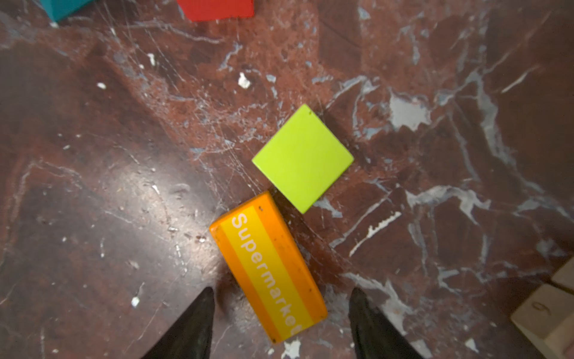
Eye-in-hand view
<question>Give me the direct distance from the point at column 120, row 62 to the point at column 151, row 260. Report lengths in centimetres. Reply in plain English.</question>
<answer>That's roughly 8.8 cm.</answer>
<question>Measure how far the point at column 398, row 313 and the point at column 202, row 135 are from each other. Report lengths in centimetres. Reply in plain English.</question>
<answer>Approximately 13.0 cm.</answer>
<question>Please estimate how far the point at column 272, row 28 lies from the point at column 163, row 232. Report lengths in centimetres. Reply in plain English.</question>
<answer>approx 10.3 cm</answer>
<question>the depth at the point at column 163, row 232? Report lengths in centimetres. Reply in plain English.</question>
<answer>The camera is 9.9 cm from the point at column 163, row 232.</answer>
